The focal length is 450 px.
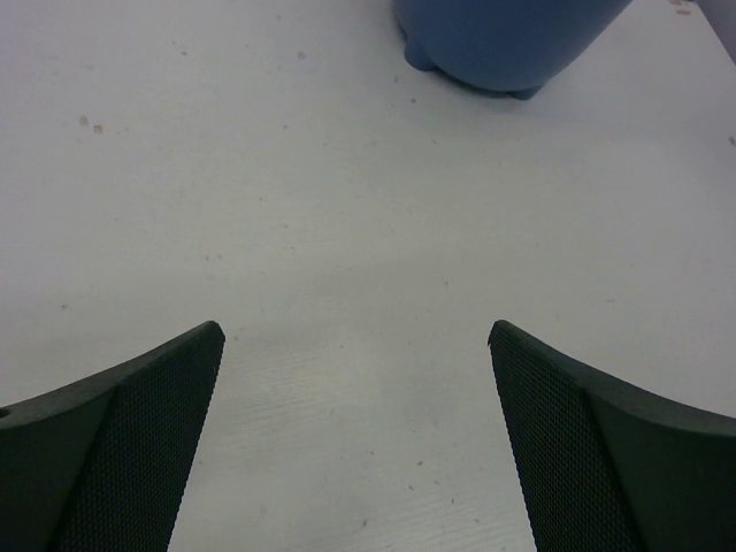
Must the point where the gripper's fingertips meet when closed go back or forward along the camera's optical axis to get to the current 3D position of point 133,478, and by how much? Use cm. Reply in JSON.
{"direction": "back", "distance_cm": 5.0}

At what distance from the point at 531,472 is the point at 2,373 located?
0.277 m

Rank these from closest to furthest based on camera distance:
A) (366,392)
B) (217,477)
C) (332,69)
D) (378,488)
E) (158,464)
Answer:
(158,464), (217,477), (378,488), (366,392), (332,69)

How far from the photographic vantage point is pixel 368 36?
430 millimetres

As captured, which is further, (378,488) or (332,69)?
(332,69)

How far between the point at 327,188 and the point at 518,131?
21.5cm

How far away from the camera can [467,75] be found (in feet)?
1.352

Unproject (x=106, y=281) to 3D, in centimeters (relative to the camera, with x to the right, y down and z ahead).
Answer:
(-16.7, 0.1, 27.6)

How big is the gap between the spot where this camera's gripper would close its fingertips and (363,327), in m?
0.168

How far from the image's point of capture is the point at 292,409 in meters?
0.281

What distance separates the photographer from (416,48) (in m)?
0.417

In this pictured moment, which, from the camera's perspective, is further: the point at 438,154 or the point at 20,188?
the point at 438,154

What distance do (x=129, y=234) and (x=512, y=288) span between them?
28.6 centimetres

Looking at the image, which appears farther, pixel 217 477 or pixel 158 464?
pixel 217 477

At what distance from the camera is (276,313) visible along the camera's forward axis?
0.301 meters

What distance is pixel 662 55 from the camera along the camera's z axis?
23.07 inches

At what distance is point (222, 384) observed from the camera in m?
0.274

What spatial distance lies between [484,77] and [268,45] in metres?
0.197

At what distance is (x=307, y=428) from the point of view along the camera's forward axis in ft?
0.917

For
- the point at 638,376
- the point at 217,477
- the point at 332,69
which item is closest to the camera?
the point at 217,477

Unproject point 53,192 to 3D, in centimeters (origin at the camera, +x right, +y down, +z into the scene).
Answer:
(-20.8, -5.6, 28.7)

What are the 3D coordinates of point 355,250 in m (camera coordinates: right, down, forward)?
(-0.015, -0.022, 0.337)

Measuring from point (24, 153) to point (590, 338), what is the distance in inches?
17.26

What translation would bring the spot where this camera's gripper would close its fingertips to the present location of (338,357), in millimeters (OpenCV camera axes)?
(-17, 28, 154)

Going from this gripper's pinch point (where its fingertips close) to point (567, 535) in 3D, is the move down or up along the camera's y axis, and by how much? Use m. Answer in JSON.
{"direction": "down", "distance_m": 0.027}

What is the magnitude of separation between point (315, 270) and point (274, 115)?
13.9 centimetres

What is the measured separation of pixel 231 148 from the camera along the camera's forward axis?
0.338 meters
